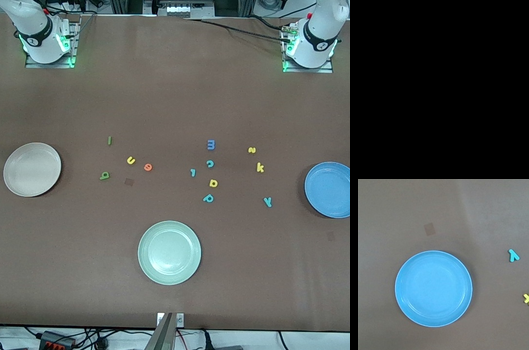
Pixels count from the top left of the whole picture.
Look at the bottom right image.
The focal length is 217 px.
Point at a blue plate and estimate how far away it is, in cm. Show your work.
Location: (433, 288)
Opposite edges: (416, 254), (451, 323)
Span in pixels = √((451 − 416)² + (323 − 254)²) = 77 px
Real span ≈ 19.8 cm
Distance from the camera = focal length × real span / span in pixels = 217 × 19.8 / 77 = 55.8 cm
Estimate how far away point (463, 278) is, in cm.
56.3
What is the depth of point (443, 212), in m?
0.558
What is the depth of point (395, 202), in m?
0.556
